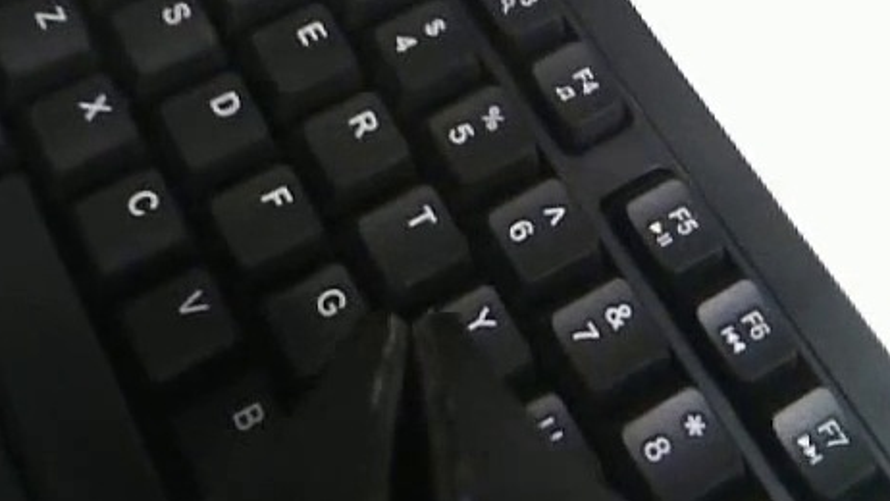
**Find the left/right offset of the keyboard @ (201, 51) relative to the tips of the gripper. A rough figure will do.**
left: 0.03 m

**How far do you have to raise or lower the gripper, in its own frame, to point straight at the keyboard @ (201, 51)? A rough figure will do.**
up: 0.04 m

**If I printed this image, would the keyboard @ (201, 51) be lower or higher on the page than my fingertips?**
higher

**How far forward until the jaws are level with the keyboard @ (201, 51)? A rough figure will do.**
0.06 m

